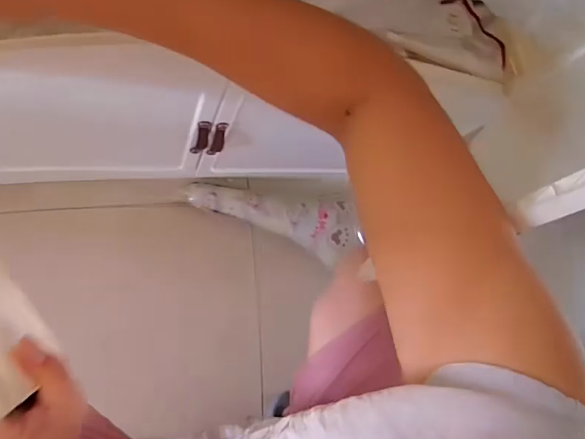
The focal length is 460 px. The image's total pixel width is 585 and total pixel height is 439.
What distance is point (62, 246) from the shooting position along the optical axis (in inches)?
30.41

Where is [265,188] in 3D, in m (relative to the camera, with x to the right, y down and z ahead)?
(-0.052, -0.060, 0.896)

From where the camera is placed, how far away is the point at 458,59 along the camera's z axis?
588 mm

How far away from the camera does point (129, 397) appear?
76.1 centimetres

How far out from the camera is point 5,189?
751 mm

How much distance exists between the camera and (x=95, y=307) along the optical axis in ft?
2.561

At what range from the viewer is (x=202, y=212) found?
2.825 ft

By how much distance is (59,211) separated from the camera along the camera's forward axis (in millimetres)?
782

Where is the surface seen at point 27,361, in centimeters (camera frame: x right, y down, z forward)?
(-13.4, 7.2, 19.9)

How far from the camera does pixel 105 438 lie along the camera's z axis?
0.480m

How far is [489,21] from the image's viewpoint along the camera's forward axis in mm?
592
